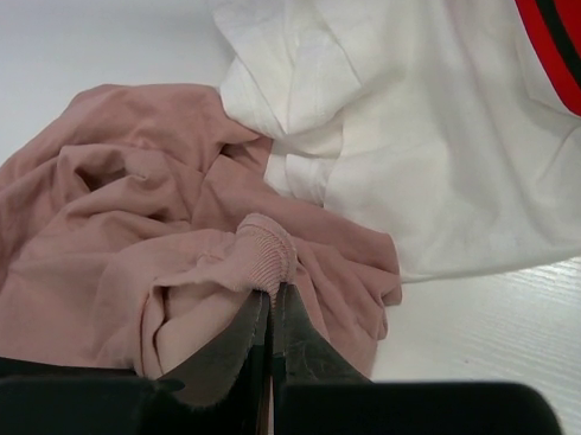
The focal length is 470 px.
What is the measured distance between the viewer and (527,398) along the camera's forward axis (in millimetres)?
32

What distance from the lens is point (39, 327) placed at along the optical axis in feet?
0.914

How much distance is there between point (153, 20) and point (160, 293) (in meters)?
0.330

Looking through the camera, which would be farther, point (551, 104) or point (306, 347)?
point (551, 104)

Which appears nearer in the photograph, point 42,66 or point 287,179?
point 287,179

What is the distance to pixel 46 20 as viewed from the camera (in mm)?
507

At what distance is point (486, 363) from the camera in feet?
0.842

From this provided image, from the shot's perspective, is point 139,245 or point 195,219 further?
point 195,219

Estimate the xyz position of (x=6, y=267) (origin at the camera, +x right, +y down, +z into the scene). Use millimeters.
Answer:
(-202, 35, 330)

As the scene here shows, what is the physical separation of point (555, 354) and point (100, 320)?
24.7 cm

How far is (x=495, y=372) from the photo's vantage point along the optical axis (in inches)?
9.99

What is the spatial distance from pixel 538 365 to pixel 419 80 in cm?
18.5

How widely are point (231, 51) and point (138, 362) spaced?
278mm

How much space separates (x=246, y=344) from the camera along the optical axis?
94 millimetres

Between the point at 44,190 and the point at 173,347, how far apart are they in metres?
0.212

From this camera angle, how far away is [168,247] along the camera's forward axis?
25.7 cm

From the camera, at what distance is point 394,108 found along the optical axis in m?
0.311

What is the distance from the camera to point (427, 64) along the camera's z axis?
296 mm

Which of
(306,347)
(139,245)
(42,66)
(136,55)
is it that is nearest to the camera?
(306,347)

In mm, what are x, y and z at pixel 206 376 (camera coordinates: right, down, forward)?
(-14, 27, 78)

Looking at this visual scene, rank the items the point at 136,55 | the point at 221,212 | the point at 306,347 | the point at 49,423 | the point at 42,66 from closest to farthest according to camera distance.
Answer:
the point at 49,423
the point at 306,347
the point at 221,212
the point at 136,55
the point at 42,66

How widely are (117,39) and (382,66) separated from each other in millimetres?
282

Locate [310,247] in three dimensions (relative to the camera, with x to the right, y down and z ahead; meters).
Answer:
(0.011, 0.017, 0.269)
